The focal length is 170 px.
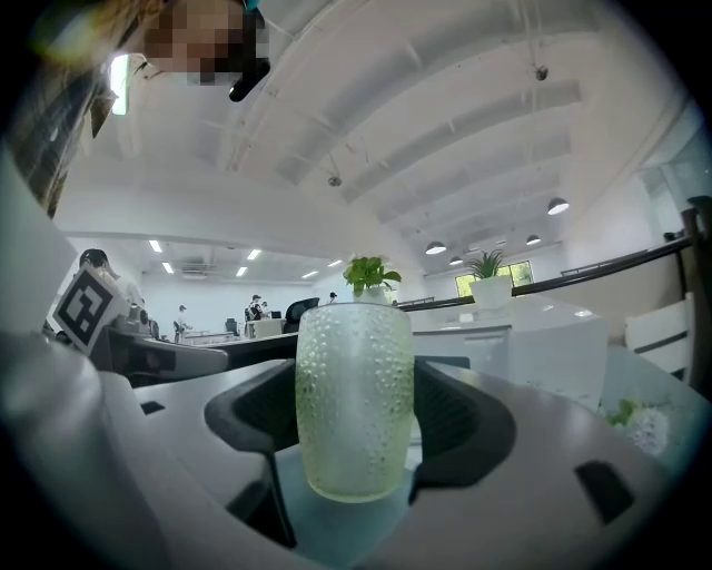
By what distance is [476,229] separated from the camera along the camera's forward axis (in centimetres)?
427.7

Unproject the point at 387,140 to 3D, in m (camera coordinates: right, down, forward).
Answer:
(0.533, -2.438, 2.382)

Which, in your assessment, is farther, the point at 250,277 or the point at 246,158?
the point at 250,277

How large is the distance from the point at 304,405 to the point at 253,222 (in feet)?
10.469

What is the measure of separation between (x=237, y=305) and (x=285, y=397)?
285.84 inches

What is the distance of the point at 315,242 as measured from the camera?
11.268ft

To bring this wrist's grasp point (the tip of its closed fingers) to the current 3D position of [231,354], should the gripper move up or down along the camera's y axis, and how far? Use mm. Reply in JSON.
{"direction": "down", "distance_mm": 75}

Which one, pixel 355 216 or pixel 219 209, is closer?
pixel 219 209

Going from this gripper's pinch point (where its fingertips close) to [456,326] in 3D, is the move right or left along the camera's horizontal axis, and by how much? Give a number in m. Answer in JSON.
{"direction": "right", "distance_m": 0.115}

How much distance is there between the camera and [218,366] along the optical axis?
140 millimetres

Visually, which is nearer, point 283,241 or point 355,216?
point 283,241

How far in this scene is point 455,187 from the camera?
10.513ft

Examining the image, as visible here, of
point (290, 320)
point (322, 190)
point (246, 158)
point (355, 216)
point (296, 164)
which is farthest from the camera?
point (355, 216)

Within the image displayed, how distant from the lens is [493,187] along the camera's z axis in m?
2.934

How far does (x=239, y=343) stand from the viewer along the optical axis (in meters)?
0.252

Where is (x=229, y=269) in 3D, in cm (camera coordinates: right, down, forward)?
(-471.3, -43.2, 535.1)

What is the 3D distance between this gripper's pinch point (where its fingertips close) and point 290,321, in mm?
1233

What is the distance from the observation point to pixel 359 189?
136.87 inches

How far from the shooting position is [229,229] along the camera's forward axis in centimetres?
223.2

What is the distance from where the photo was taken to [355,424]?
64 mm

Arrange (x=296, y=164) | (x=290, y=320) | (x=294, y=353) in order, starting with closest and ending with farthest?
(x=294, y=353)
(x=290, y=320)
(x=296, y=164)

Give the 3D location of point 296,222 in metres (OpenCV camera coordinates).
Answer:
(-1.193, -1.176, 3.107)

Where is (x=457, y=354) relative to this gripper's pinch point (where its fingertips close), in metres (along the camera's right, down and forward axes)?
(0.116, 0.026, 0.050)

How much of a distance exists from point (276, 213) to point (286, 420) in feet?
11.114

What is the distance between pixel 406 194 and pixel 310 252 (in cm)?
259.6

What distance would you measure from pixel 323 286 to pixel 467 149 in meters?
5.812

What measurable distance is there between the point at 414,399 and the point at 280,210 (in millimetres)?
3451
